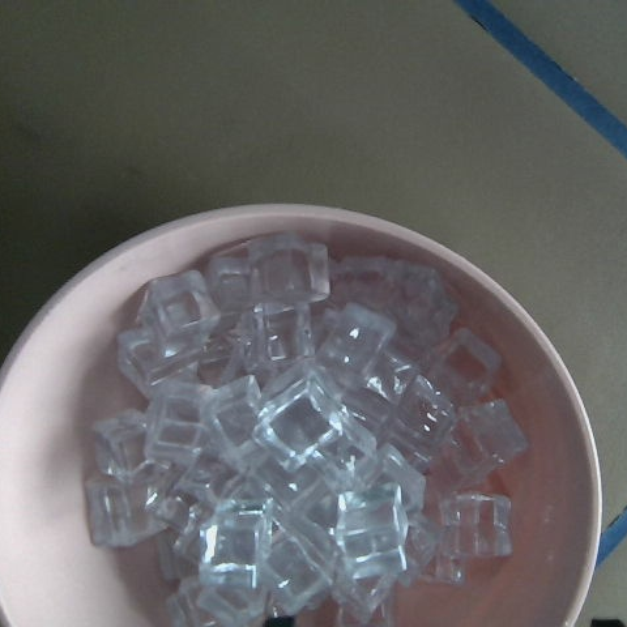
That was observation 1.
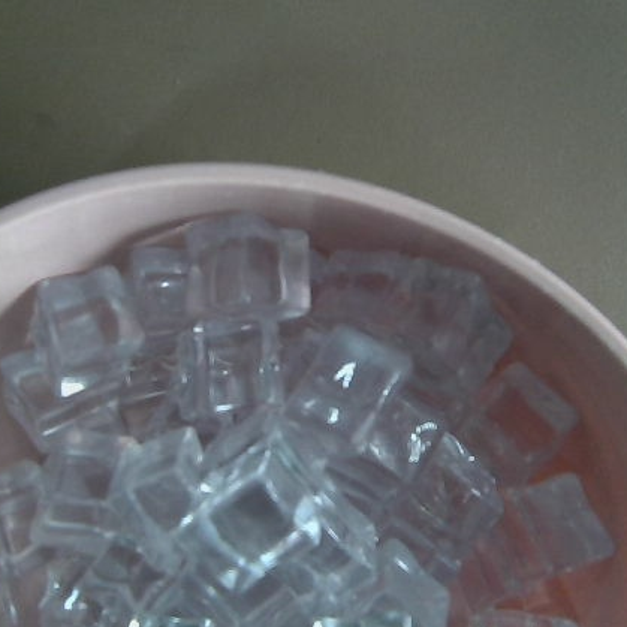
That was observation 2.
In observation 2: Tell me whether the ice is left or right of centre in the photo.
left
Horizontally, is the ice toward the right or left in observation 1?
right
